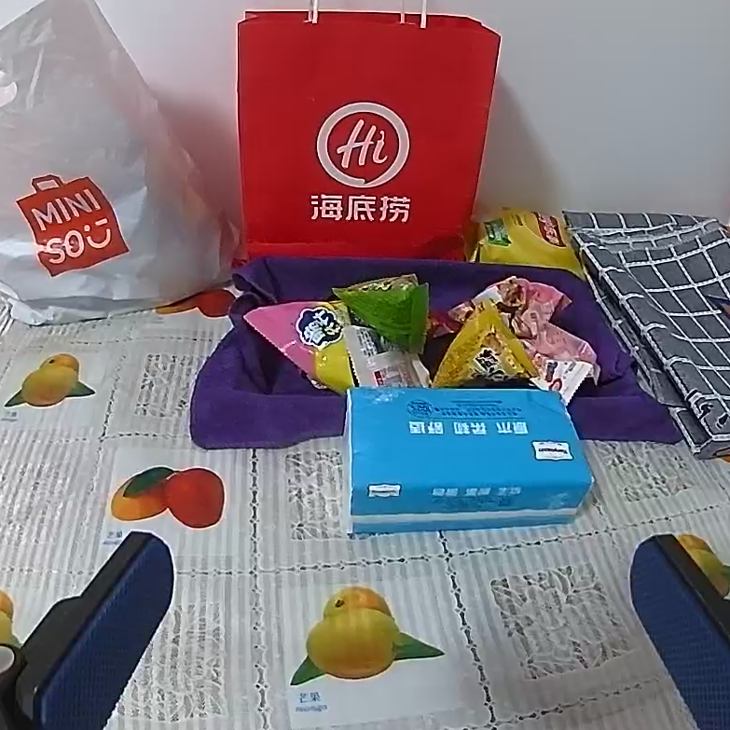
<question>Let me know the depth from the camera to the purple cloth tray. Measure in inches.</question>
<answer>15.8 inches</answer>
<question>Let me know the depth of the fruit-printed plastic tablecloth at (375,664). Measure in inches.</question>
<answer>11.7 inches</answer>
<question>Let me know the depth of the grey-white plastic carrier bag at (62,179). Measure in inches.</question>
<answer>15.9 inches</answer>
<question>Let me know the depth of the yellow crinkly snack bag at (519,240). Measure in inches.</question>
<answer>24.2 inches</answer>
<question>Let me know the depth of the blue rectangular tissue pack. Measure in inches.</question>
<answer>13.5 inches</answer>
